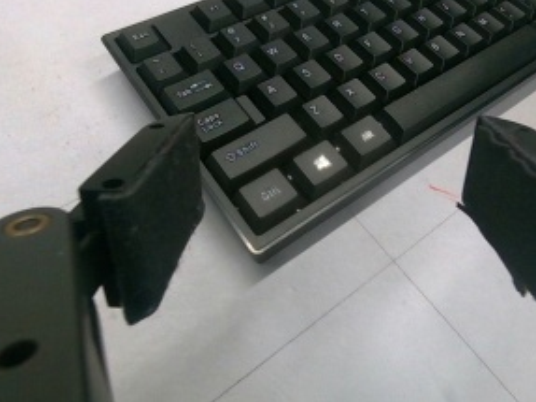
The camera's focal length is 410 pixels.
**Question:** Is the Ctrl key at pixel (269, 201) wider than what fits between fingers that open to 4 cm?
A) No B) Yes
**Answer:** A

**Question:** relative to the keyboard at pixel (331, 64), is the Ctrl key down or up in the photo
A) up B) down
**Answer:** B

